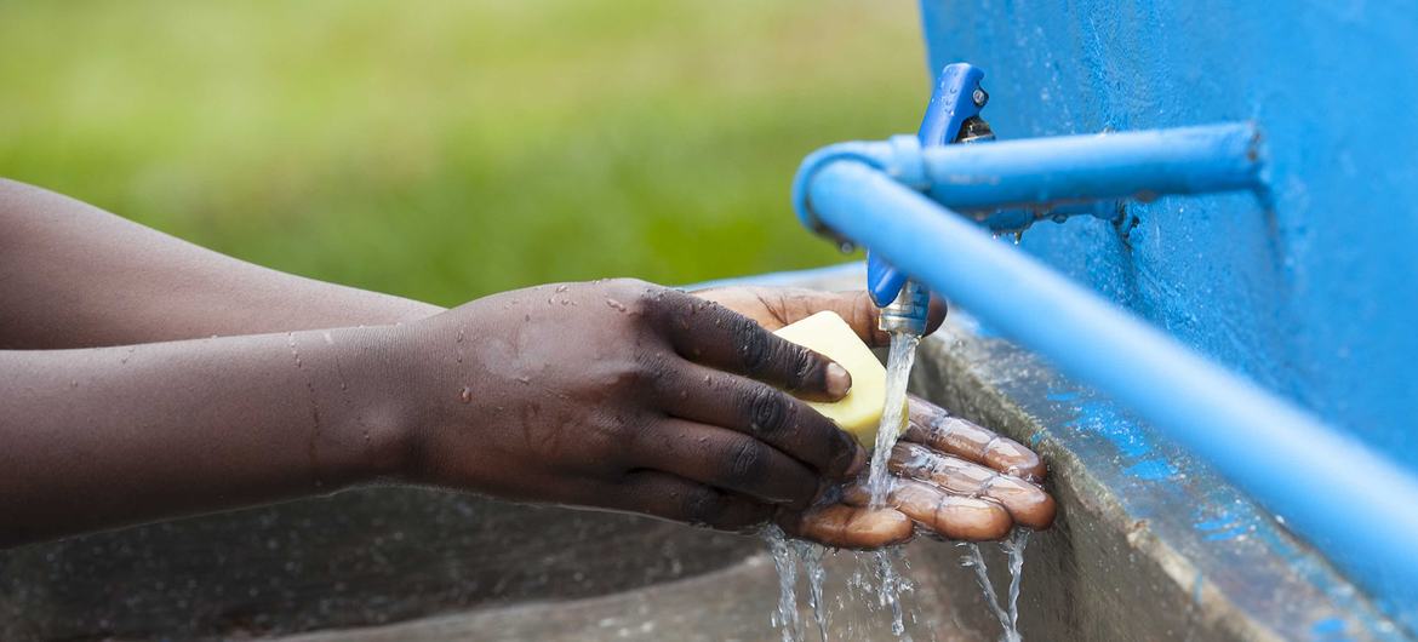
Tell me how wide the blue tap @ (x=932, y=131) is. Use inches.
approximately 1.0 inches
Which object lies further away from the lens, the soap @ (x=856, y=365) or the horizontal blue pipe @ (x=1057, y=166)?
the soap
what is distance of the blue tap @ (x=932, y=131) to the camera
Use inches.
approximately 31.8 inches
